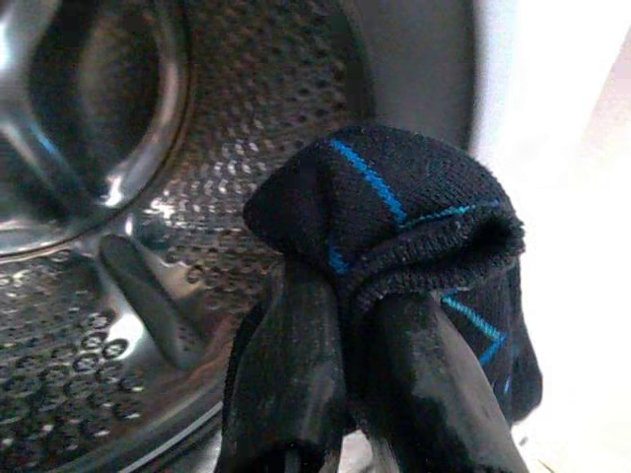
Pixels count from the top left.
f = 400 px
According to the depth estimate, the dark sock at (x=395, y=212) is 7.1 cm from the camera.
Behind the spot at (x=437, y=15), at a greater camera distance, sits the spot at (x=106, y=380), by 20.2 cm.
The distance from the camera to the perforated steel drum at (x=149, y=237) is 46.6 cm.
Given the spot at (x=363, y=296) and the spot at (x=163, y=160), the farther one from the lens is the spot at (x=163, y=160).
